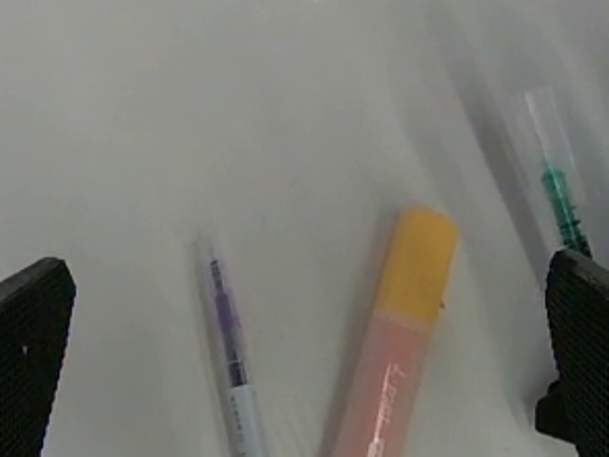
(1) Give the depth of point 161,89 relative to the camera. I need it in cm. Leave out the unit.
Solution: 30.9
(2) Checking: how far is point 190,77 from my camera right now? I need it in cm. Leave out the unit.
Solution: 31.3
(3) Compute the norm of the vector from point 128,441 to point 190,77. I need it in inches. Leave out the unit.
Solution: 5.4
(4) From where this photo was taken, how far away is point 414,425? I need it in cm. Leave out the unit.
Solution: 29.9
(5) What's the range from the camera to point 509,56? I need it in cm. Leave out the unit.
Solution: 35.3
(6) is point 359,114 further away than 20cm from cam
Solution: yes
